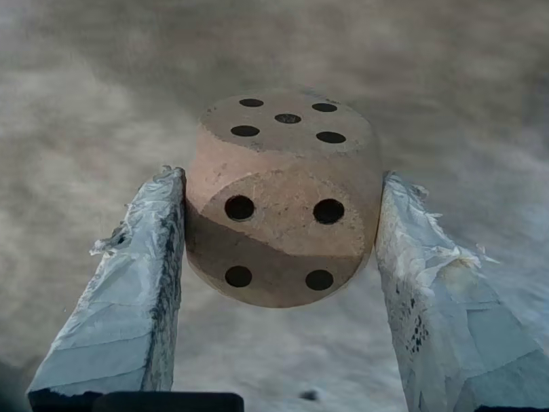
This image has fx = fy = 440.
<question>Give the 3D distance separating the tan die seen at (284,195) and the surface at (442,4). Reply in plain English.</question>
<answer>Measured in 3D, the distance from the tan die seen at (284,195) to the surface at (442,4) is 122 millimeters.</answer>
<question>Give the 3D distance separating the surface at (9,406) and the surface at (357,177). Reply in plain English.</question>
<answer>Measured in 3D, the distance from the surface at (9,406) to the surface at (357,177) is 515 millimeters.</answer>
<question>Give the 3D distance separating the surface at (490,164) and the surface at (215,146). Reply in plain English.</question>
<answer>Measured in 3D, the distance from the surface at (490,164) to the surface at (215,146) is 147 millimeters.</answer>
